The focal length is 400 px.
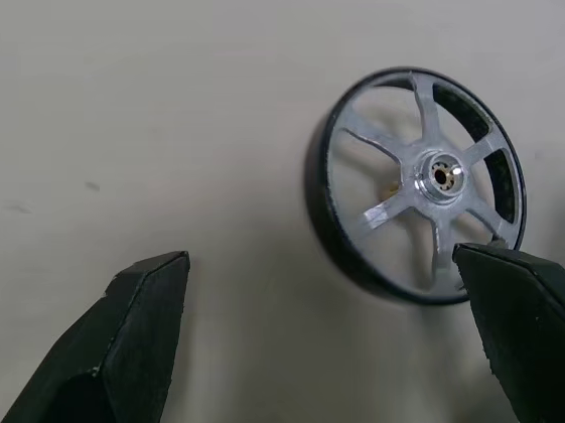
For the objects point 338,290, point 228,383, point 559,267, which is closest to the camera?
point 559,267

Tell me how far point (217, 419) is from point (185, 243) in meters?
0.048

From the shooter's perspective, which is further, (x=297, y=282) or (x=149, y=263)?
(x=297, y=282)

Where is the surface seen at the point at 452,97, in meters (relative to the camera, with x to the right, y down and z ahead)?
(0.060, -0.040, 0.140)

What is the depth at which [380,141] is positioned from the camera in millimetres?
130

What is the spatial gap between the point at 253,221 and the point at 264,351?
0.040 m

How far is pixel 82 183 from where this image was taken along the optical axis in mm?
114

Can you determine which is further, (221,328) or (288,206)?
(288,206)

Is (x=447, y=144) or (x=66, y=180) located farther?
(x=447, y=144)

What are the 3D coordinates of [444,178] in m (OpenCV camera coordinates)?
(0.053, -0.011, 0.129)

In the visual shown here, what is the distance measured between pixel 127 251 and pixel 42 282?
22 millimetres

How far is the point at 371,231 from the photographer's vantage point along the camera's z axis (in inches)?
4.87

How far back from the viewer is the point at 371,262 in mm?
123

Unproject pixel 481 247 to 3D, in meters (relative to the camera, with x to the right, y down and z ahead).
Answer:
(0.049, 0.009, 0.097)

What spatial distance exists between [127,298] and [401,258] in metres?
0.094

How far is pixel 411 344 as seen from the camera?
0.407ft

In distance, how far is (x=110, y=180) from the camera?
11.7 cm

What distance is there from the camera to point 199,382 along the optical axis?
0.333ft

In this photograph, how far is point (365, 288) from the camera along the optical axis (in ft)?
0.416

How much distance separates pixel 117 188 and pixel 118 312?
5.9cm

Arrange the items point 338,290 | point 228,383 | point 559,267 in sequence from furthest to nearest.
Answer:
point 338,290
point 228,383
point 559,267

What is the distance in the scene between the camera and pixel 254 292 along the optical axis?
0.116 m

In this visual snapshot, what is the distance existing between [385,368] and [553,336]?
0.196 ft
